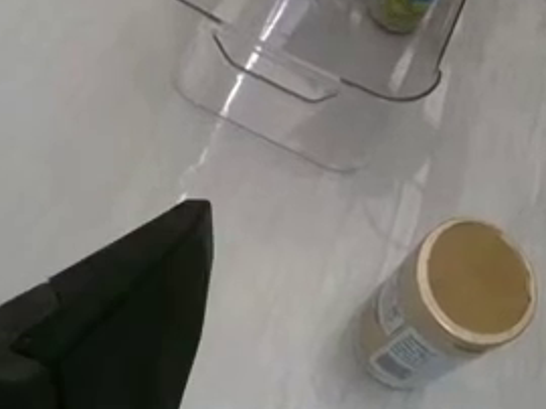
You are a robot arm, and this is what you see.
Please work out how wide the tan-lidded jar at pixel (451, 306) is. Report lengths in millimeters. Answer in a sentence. The true width of the tan-lidded jar at pixel (451, 306) is 51 millimetres.
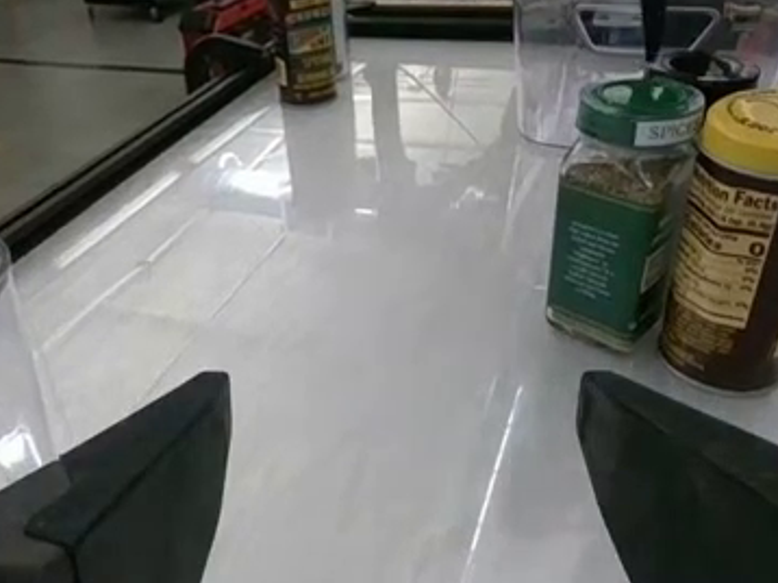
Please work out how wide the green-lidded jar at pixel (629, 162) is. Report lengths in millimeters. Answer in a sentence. The true width of the green-lidded jar at pixel (629, 162) is 46 millimetres.
